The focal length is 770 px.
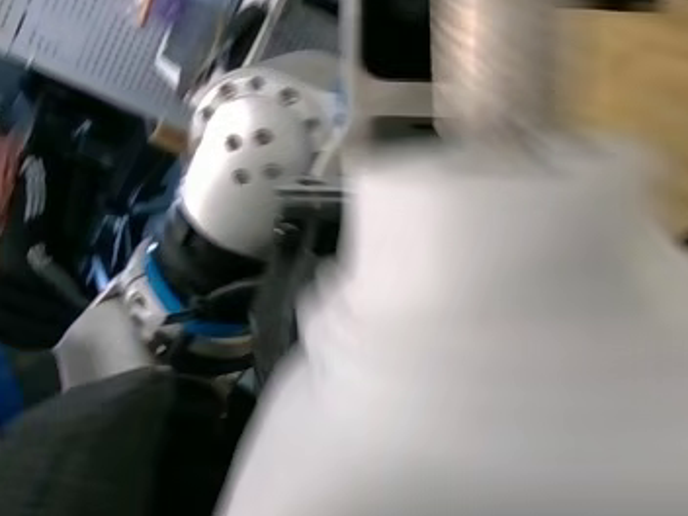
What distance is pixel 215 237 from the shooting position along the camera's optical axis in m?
0.285

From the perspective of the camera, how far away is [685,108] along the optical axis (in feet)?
1.231

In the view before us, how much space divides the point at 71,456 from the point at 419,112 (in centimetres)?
12.6

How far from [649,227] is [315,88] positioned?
0.669 ft

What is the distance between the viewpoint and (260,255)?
0.288 meters

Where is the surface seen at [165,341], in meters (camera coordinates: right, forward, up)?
(-0.075, 0.320, -0.035)

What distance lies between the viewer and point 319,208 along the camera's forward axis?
17.0 centimetres

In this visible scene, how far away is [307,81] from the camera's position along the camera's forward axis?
0.278m

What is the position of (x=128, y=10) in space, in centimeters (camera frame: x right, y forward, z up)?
(-40.4, 146.6, 46.1)

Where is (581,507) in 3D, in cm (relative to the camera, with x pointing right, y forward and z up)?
(2.0, 6.1, -2.0)

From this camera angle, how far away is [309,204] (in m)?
0.171

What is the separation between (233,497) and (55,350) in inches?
11.38

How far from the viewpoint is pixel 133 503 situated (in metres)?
0.079

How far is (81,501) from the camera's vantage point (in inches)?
2.86

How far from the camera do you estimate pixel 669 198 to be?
0.365 m

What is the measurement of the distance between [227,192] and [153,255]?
55 millimetres
